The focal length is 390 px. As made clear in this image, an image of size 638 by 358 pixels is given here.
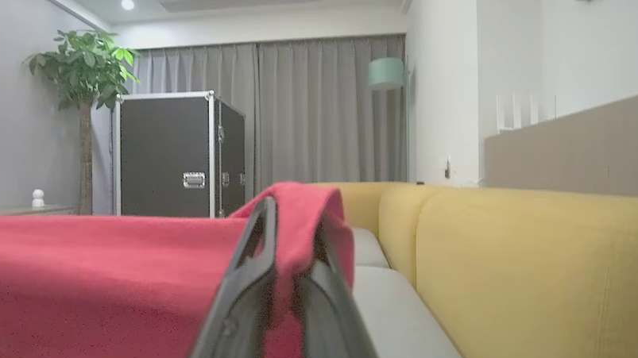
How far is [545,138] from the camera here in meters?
1.242

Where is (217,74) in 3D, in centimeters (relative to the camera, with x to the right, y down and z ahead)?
(-97.8, -100.9, 369.6)

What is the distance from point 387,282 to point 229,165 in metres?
1.908

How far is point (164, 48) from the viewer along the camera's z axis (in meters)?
3.722

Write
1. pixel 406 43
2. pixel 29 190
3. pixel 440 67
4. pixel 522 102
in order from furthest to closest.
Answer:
1. pixel 406 43
2. pixel 29 190
3. pixel 440 67
4. pixel 522 102

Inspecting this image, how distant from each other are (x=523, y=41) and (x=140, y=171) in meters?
2.344

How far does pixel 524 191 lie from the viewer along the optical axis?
956 millimetres

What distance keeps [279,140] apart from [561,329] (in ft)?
10.602

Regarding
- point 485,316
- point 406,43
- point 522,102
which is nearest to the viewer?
point 485,316

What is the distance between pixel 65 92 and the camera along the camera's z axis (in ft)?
9.707

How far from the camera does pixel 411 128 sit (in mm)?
3372

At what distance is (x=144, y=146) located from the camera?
8.566 ft

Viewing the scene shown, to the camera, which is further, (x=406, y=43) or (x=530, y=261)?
(x=406, y=43)

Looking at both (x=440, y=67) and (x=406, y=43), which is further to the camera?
(x=406, y=43)

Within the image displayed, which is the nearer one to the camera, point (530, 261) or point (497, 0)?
point (530, 261)

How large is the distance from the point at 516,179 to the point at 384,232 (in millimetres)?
980

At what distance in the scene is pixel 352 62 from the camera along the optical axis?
364.9cm

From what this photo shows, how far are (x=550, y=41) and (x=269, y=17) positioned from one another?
2572 mm

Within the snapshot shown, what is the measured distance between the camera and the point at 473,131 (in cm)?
183.7

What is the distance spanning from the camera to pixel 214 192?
2.611 meters

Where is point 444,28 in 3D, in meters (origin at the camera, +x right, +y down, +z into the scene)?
(0.714, -0.866, 2.317)

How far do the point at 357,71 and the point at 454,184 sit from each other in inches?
72.18

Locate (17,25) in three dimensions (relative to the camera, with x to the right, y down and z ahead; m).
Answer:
(-2.223, -1.145, 2.656)
